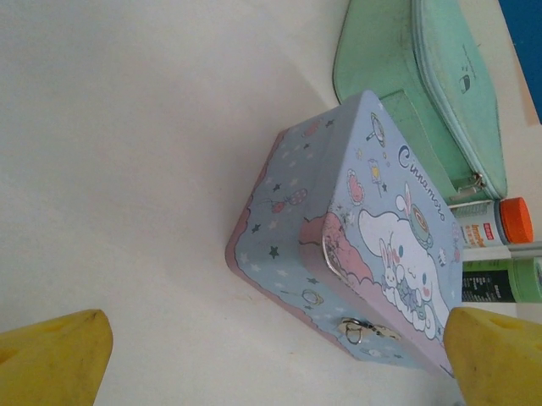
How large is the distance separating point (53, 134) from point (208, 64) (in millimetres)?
110

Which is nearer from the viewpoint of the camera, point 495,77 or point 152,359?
point 152,359

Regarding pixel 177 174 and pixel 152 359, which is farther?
pixel 177 174

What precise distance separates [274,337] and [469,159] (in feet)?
0.877

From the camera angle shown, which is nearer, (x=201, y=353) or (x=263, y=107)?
(x=201, y=353)

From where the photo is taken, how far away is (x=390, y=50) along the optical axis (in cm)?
29.1

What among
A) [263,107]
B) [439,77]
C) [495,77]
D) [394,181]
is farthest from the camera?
[495,77]

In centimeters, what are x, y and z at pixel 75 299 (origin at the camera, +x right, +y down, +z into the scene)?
(-8.4, 4.1, 14.2)

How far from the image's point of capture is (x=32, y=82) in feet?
0.478

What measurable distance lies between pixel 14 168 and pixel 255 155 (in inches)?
5.49

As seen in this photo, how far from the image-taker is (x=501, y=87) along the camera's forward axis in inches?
19.95

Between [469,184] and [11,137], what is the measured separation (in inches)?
15.48

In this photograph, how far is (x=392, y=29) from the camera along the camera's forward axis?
0.300 meters

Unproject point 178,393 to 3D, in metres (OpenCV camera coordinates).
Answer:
(-0.046, 0.095, 0.165)

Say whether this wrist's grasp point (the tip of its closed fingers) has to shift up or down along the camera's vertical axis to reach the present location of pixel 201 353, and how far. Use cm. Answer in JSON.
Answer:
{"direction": "down", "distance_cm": 4.6}

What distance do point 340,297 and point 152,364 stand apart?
0.324 feet

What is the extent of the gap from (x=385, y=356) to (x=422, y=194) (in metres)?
0.118

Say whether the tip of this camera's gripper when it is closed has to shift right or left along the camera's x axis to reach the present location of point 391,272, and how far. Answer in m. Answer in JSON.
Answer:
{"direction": "right", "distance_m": 0.067}

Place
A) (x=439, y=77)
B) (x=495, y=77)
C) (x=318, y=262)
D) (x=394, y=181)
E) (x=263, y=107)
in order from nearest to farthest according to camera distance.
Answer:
1. (x=318, y=262)
2. (x=394, y=181)
3. (x=263, y=107)
4. (x=439, y=77)
5. (x=495, y=77)

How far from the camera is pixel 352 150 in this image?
0.604ft

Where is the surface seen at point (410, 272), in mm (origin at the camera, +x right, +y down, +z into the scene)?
(86, 44, 206)

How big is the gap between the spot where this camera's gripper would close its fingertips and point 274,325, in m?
0.133

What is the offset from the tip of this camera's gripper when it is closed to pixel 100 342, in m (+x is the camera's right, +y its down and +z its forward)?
(-0.048, 0.004, -0.004)

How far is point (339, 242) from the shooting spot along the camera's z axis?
158 mm

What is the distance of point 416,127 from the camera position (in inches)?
12.48

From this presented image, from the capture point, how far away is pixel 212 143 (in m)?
0.211

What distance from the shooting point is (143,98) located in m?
0.182
